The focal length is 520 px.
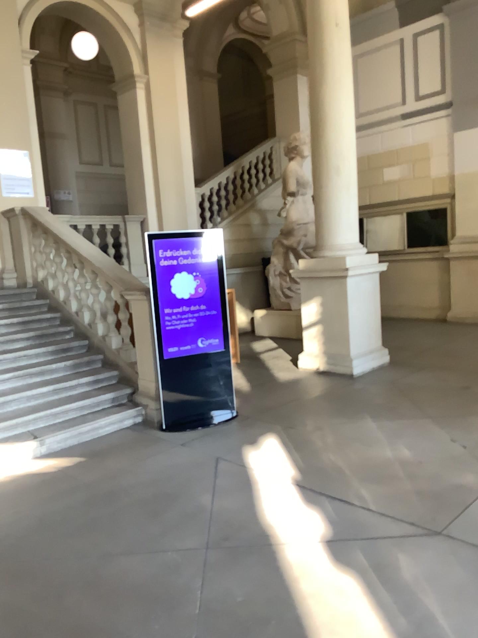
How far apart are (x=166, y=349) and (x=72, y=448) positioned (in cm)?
118

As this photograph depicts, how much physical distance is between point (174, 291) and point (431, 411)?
8.46 feet

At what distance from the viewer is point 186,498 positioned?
132 inches

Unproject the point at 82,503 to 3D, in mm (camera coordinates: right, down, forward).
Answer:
(-1017, 1249, 3398)

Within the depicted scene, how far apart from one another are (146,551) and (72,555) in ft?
1.32

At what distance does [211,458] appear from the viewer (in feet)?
13.1

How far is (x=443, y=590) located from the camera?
7.59ft

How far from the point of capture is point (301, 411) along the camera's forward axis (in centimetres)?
495

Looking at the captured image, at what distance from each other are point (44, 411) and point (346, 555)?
10.6 feet

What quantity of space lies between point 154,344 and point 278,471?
1812mm

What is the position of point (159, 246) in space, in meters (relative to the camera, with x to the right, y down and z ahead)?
(-0.73, -0.61, 4.86)

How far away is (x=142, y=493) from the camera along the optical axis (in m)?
3.48

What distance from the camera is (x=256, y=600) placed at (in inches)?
91.7

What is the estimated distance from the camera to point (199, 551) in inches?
109

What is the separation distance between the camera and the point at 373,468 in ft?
11.8

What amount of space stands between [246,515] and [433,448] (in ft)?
5.35

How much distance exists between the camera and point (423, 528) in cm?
282

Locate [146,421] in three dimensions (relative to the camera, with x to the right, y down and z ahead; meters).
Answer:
(-0.86, 1.04, 4.94)
